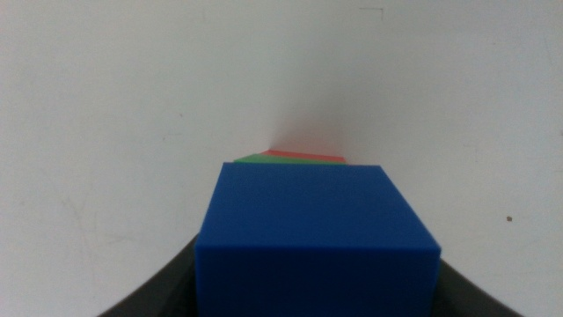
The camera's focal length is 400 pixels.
the blue cube at (314, 239) further from lens than pixel (527, 149)
No
pixel (279, 102) further from lens than pixel (261, 261)
Yes
How far does the camera sit from pixel (517, 242) (millimeters)?
251 millimetres
Depth to pixel (530, 47), please. Measure in millimeters.
244 millimetres
